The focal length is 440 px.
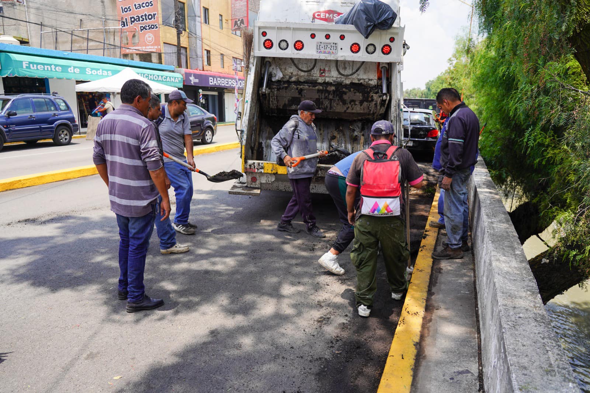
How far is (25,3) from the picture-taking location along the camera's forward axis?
2703 cm

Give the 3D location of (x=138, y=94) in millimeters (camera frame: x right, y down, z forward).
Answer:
(-1244, -813, 3479)

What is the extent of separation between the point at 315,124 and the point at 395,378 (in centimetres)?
530

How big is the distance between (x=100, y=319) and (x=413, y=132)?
10.4 metres

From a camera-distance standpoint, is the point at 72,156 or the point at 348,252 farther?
the point at 72,156

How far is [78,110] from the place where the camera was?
71.2 ft

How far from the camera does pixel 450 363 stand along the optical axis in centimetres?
275

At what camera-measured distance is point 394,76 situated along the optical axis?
622 centimetres

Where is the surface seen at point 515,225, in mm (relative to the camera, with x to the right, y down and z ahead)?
(3631, 471, 7211)

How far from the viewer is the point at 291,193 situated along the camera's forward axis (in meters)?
7.89

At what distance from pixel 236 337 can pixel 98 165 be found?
178 cm

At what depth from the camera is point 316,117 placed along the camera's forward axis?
7.27 m

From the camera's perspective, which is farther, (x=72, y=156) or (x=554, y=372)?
(x=72, y=156)

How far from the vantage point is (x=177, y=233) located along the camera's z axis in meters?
5.64

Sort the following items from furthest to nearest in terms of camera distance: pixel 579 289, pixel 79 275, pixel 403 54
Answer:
pixel 579 289 > pixel 403 54 > pixel 79 275

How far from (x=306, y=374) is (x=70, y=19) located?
31.2 metres

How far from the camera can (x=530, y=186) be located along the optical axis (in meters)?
6.33

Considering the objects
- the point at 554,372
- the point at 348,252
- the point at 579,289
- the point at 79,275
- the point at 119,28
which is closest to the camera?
the point at 554,372

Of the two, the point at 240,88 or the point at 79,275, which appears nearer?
the point at 79,275

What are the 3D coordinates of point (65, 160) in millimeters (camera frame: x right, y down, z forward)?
(-6107, -966, 11641)

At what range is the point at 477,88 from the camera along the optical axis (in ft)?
25.2

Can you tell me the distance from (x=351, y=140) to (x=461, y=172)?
317 cm

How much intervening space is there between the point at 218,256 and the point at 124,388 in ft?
7.46
